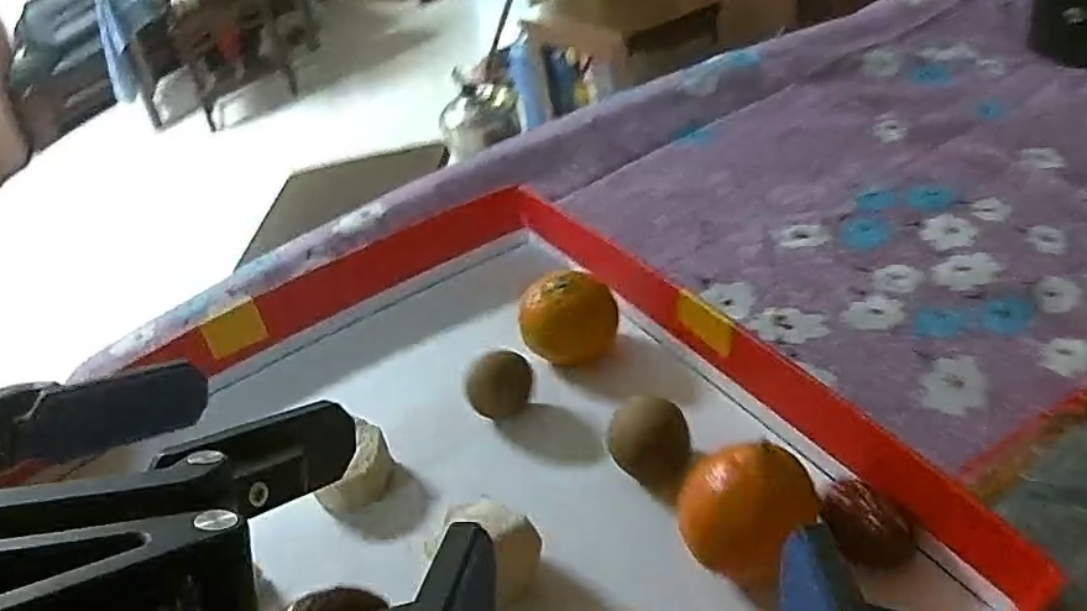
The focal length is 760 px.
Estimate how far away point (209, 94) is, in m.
2.751
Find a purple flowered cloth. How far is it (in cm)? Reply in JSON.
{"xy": [960, 224], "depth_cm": 30.0}
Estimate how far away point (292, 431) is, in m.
0.148
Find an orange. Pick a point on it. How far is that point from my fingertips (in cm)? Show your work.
Where the fingertips would meet: at (634, 563), depth ~ 12.9 cm
Orange: at (740, 502), depth ~ 17.2 cm
Ahead = object depth - fingertip depth = 17.2 - 12.9 = 4.3 cm
Right of the fingertips ~ 2.5 cm
Down from the fingertips ~ -0.2 cm
Distance = sqrt(ahead**2 + right**2 + down**2) = sqrt(4.3**2 + 2.5**2 + (-0.2)**2) = 5.0 cm
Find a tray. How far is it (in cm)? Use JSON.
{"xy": [382, 329], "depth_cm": 29.2}
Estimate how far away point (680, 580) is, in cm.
19.1
